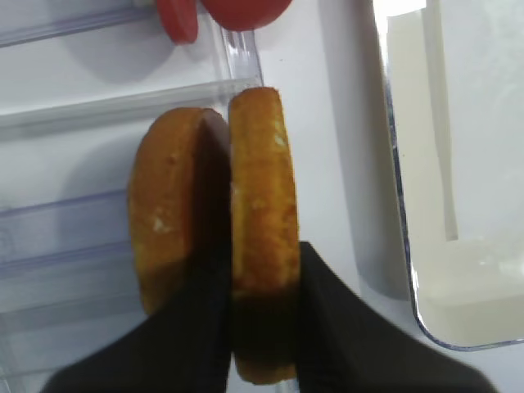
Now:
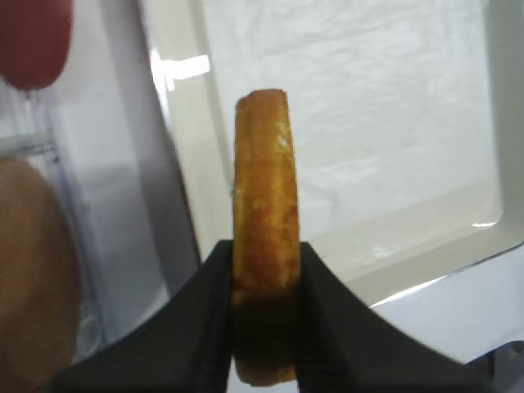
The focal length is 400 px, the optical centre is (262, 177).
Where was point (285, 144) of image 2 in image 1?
moved
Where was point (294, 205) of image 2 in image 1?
moved
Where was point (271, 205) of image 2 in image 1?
moved
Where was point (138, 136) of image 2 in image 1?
[339, 88]
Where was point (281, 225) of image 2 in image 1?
moved
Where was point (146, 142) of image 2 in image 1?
[347, 95]
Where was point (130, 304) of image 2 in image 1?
hidden
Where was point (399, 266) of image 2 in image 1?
out of view
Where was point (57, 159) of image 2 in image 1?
hidden
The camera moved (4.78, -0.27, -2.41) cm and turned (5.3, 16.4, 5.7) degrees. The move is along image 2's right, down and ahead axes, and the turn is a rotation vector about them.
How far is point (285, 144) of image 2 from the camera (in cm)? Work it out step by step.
Same point in image 1: it moved, so can't triangulate
Depth by eye ~ 10.1 cm
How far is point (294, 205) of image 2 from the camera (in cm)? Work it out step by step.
Same point in image 1: it moved, so can't triangulate
Depth by eye ~ 9.7 cm
